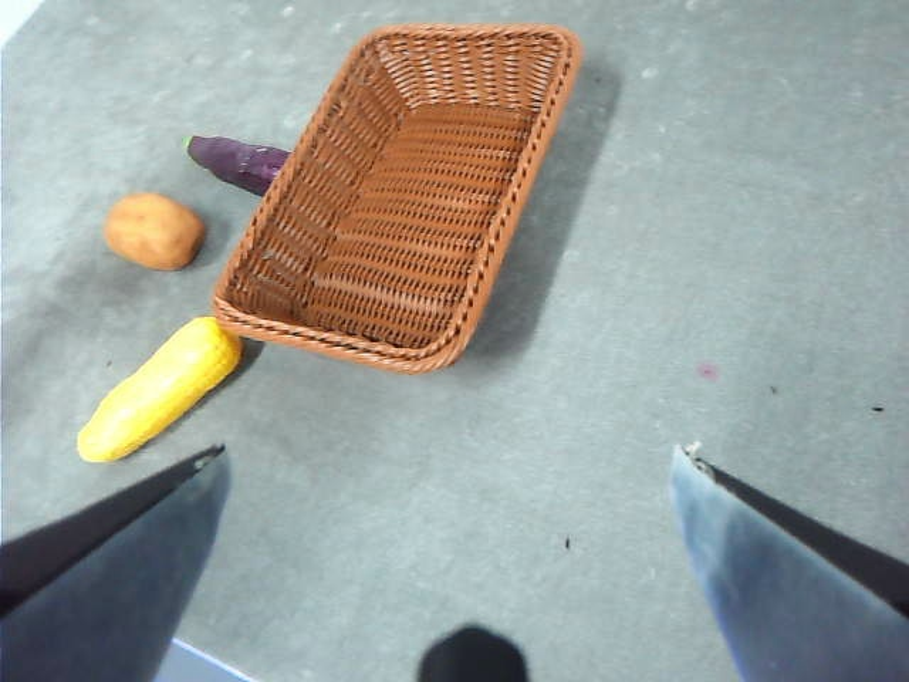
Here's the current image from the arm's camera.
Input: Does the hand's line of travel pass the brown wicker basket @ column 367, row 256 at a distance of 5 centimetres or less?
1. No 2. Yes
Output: 1. No
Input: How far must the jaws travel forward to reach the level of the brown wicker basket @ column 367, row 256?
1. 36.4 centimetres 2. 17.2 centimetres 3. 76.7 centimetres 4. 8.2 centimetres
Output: 1. 36.4 centimetres
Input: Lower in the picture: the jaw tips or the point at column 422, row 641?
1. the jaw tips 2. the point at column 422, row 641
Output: 2. the point at column 422, row 641
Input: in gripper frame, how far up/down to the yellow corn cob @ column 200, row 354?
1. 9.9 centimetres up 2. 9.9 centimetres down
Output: 2. 9.9 centimetres down
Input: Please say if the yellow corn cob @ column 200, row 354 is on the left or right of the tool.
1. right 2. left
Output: 2. left
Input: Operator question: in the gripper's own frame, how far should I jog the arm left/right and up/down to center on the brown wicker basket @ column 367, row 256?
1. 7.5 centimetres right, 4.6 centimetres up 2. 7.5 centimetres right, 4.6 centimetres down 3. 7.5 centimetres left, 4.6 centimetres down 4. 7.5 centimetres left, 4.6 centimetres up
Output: 3. 7.5 centimetres left, 4.6 centimetres down
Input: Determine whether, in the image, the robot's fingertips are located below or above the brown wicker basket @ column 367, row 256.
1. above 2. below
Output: 2. below
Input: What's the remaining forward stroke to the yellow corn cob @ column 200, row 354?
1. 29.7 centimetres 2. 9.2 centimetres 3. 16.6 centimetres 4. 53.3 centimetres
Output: 1. 29.7 centimetres
